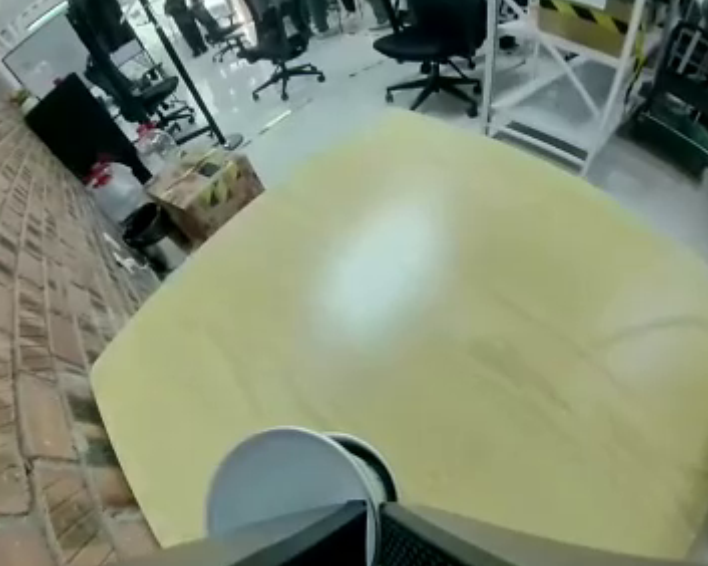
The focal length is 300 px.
- What's the additional depth of point [201, 386] compared with point [574, 368]?
a: 0.11m b: 0.06m c: 0.02m d: 0.04m
- b: 0.06m
- Who's closer to the camera, point [382, 432] or point [149, 420]?
a: point [149, 420] b: point [382, 432]
- b: point [382, 432]
- how far away is point [510, 492] from the camera in this shot
a: 0.10m b: 0.17m
- b: 0.17m
- Point [201, 131] further away than point [492, 476]?
a: No b: Yes
- b: Yes
- Compute the norm of the vector from point [510, 492] to point [382, 432].
a: 0.06m b: 0.11m c: 0.04m d: 0.02m
- b: 0.11m
- what's the real distance point [492, 476] to point [201, 386]
a: 0.61m b: 0.28m
- b: 0.28m
- Between point [201, 131] and point [149, 420], what's the distance?
a: 7.39m b: 5.28m c: 2.69m d: 3.77m
- c: 2.69m
